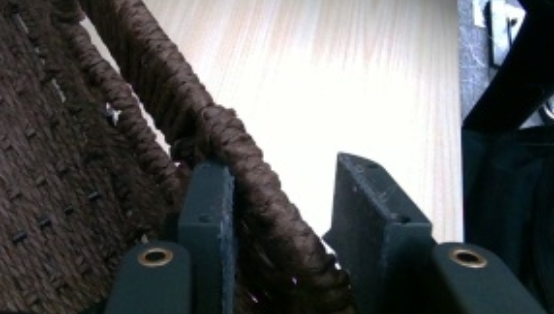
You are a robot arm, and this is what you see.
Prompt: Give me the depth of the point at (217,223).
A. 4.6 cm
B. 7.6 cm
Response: B

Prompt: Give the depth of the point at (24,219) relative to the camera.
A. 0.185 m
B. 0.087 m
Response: A

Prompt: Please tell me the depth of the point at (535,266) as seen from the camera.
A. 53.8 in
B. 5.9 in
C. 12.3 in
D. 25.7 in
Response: C

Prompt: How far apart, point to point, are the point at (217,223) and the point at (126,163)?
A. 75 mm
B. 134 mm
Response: B

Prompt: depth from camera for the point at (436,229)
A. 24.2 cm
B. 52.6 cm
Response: A

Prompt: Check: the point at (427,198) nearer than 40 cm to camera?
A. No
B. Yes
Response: B

